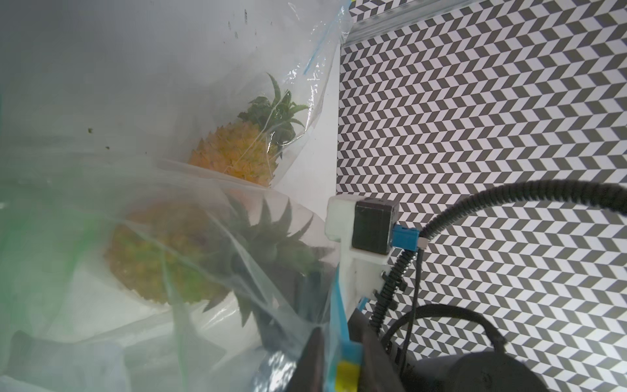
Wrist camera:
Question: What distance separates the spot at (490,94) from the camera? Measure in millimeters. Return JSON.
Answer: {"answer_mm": 515}

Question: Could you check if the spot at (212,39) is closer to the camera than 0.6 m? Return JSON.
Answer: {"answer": true}

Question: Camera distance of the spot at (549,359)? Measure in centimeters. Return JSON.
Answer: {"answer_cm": 49.5}

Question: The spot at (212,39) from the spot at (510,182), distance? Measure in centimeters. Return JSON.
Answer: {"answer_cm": 64.3}

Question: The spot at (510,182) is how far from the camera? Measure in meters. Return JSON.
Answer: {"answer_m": 0.507}

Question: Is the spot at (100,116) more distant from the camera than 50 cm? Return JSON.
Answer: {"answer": false}

